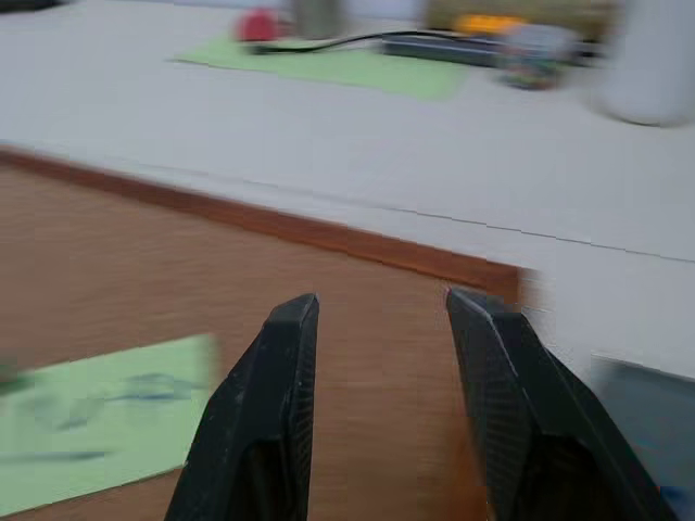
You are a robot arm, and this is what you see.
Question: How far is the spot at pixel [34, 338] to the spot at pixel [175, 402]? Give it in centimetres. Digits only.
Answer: 7.0

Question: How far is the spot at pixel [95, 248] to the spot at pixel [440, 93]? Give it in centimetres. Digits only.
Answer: 29.4

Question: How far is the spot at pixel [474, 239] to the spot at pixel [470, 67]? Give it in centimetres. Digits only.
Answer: 26.3

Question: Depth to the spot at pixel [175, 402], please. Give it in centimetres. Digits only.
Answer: 14.8

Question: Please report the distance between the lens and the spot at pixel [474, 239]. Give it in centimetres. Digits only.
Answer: 22.6

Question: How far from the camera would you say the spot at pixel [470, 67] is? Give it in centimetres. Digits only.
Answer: 41.3

